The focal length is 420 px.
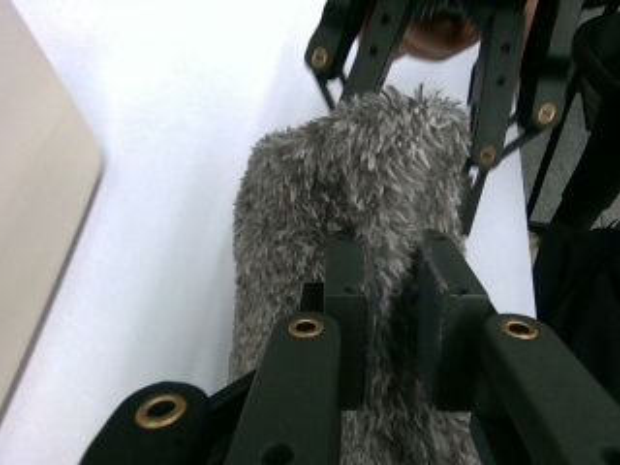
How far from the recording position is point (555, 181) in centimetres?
114.2

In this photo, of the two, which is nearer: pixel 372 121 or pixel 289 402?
pixel 289 402

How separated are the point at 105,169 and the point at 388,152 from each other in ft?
0.888

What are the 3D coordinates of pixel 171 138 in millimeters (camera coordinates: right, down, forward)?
(-102, -70, 322)

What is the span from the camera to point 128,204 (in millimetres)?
296

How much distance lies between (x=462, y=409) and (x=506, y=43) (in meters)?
0.123

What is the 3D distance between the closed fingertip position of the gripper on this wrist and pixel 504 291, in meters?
0.189

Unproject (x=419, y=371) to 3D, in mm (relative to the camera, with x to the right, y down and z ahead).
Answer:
(23, 29, 87)

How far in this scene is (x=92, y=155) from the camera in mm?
291

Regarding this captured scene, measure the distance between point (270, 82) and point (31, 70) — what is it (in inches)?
6.61

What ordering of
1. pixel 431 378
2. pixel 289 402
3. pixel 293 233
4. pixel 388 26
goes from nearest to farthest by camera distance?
1. pixel 289 402
2. pixel 431 378
3. pixel 293 233
4. pixel 388 26

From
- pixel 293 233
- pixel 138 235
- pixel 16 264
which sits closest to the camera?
pixel 293 233

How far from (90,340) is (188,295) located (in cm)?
5.9

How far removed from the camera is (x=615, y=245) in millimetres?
407

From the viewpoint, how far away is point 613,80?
0.319m

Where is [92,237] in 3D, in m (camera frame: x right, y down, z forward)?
(-0.140, 0.003, 0.285)

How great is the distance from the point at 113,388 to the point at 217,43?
279 millimetres

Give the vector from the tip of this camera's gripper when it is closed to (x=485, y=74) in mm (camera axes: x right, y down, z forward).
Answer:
(41, -63, 30)

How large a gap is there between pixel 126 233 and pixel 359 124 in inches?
9.09

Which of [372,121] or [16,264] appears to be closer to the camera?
[372,121]

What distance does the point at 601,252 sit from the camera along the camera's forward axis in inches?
15.32

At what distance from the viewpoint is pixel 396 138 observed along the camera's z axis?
0.093 meters

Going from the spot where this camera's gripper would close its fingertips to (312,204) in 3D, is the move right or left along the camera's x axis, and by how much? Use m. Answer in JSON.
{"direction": "left", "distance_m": 0.019}

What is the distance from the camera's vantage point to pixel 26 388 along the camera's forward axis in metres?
0.243

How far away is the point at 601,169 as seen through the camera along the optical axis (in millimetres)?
458

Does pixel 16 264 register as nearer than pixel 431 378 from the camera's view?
No

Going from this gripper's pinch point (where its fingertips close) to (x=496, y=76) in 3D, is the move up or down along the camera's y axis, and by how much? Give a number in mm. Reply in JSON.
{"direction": "up", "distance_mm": 62}
